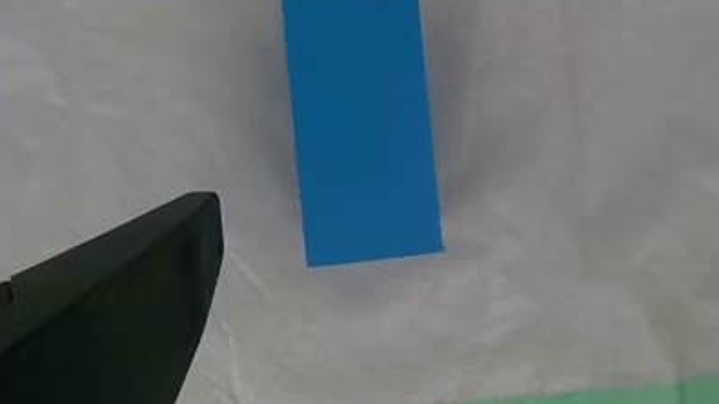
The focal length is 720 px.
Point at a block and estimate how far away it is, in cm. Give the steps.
Pixel: (370, 199)
Opposite edges: (295, 129), (431, 116)
Span in the image = √((431 − 295)² + (129 − 116)²) = 137 px
True span ≈ 3.9 cm
Depth = focal length × true span / span in the image = 720 × 3.9 / 137 = 20.5 cm
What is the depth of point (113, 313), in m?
0.076
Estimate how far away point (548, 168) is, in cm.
24.7
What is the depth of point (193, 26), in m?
0.237
